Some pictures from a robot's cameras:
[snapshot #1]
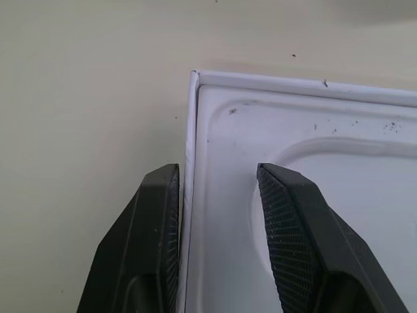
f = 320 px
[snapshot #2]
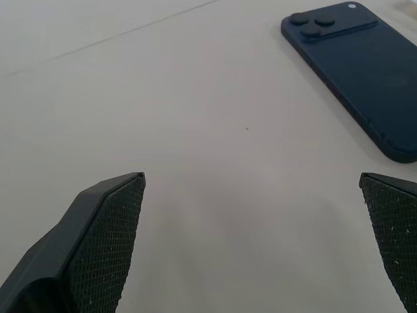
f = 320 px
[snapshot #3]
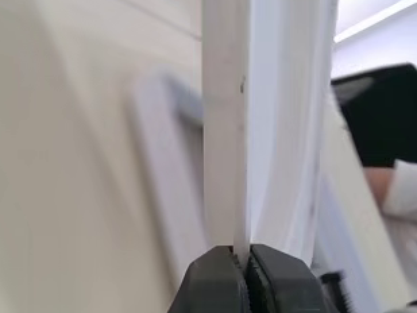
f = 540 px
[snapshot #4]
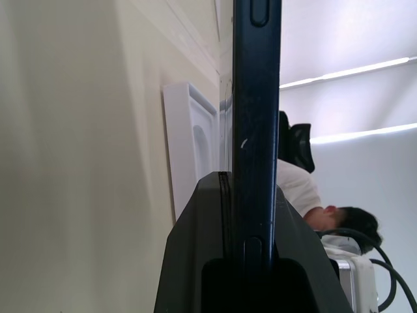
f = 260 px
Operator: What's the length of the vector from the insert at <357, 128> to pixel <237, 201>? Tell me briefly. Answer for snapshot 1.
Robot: About 5.5 centimetres, straight-line.
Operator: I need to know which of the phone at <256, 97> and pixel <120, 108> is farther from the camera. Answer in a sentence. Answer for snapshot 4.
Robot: Pixel <120, 108>, it's more distant.
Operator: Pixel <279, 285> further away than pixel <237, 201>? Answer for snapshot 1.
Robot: Nope.
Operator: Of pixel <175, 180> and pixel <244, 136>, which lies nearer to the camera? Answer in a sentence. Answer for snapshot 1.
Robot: Pixel <175, 180> is in front.
